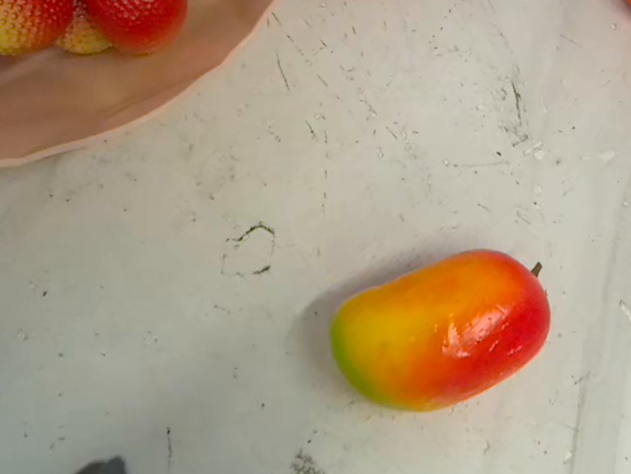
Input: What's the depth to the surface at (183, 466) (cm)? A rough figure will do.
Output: 27
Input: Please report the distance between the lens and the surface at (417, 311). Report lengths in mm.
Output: 240
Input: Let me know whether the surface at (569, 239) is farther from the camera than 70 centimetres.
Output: nope
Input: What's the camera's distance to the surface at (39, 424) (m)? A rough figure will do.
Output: 0.27
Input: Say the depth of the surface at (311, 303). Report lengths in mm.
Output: 286
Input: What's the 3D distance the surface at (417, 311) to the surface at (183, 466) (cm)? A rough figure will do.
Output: 10
